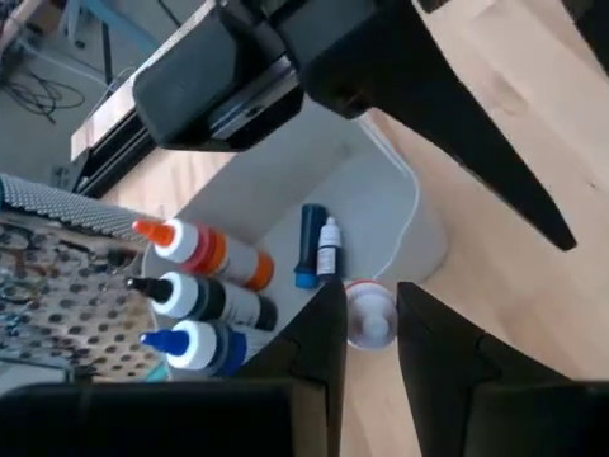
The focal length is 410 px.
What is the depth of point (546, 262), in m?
0.243
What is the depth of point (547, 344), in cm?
22.9
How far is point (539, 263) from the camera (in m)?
0.245
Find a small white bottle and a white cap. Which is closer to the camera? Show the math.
Small white bottle: pixel (372, 302), depth ≈ 10.1 cm
White cap: pixel (197, 357), depth ≈ 23.4 cm
Depths: 10.1 < 23.4
Answer: small white bottle
